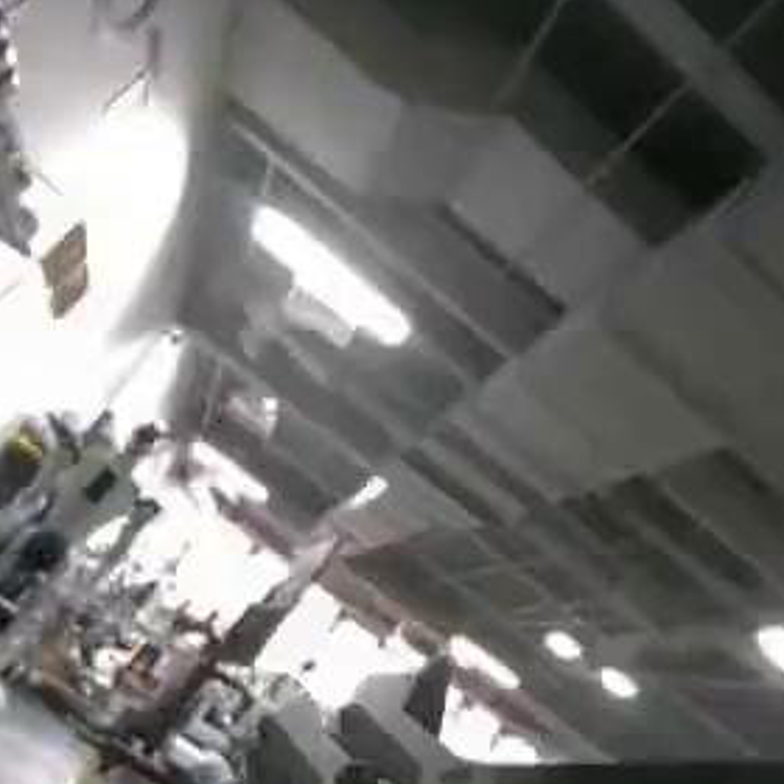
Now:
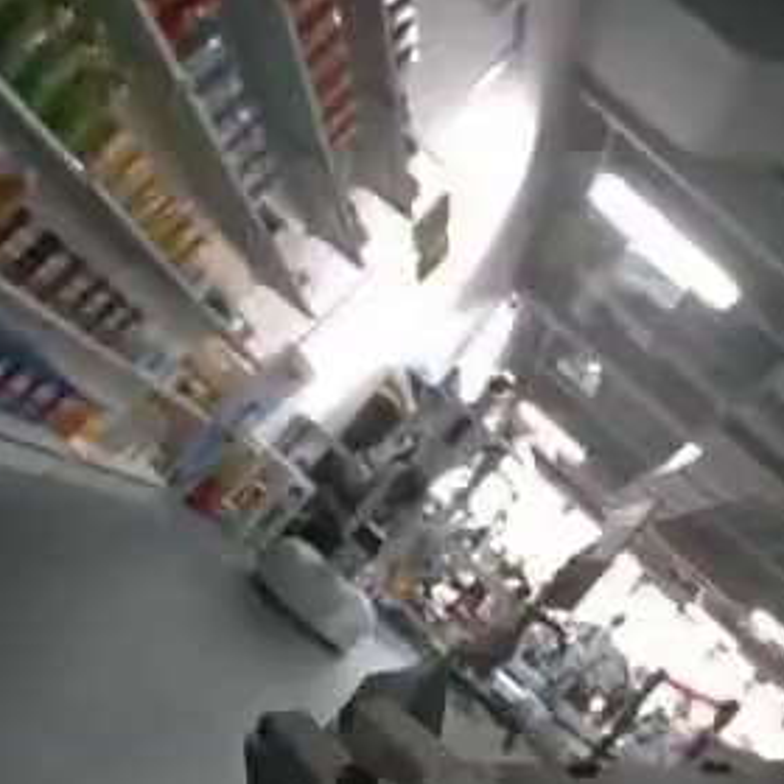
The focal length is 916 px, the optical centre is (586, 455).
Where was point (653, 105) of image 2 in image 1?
[310, 139]
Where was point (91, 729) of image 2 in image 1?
out of view
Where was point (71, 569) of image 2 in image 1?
out of view
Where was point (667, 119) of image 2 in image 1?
[325, 154]
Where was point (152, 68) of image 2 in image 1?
out of view
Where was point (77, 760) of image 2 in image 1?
out of view
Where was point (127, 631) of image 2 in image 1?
out of view
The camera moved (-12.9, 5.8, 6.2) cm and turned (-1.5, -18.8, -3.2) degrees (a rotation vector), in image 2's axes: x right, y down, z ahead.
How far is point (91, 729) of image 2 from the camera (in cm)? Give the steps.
Match in image 1: out of view, so can't triangulate
Depth by eye ~ 150.7 cm
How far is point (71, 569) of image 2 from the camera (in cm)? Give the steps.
Match in image 1: out of view, so can't triangulate
Depth by eye ~ 217.2 cm
